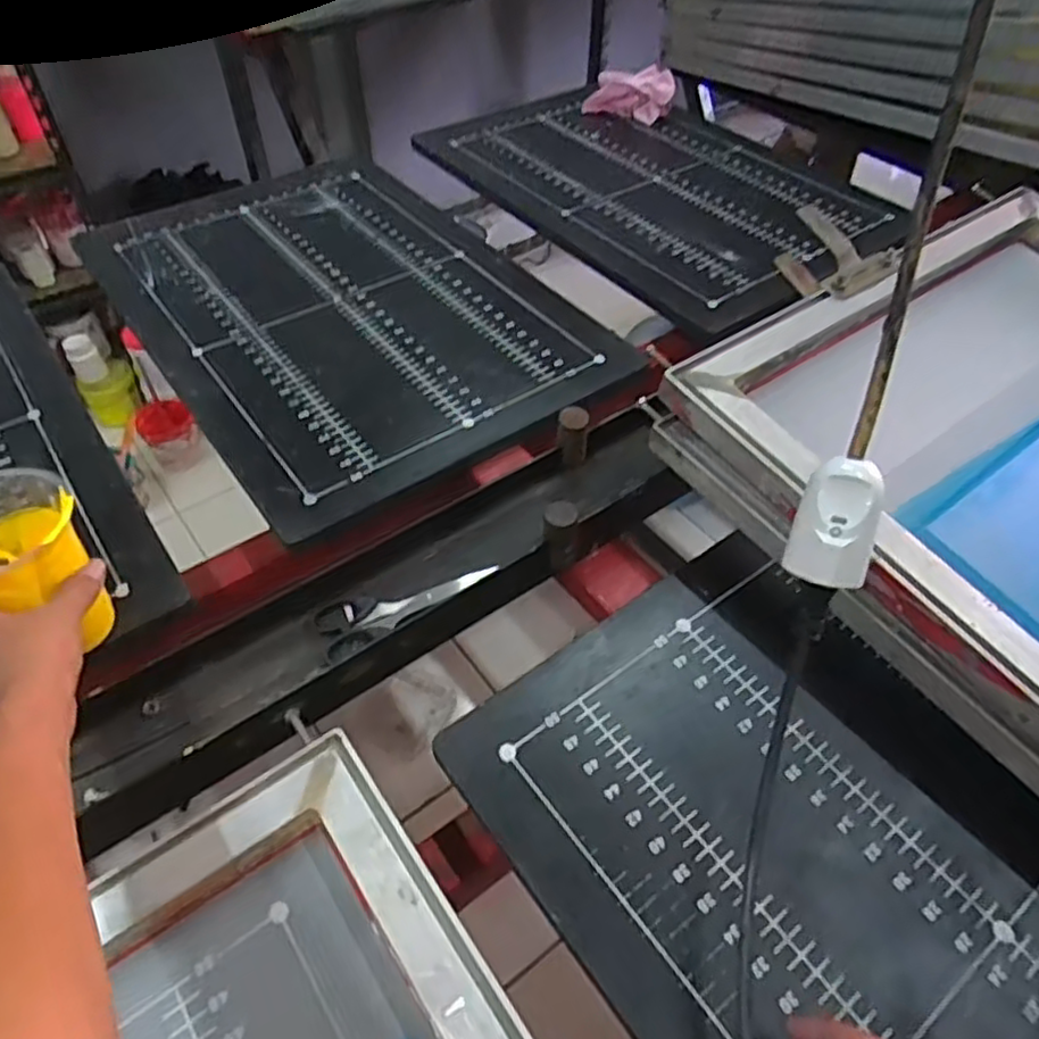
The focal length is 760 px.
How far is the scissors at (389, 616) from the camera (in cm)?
55.4
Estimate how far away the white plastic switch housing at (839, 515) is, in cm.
39.3
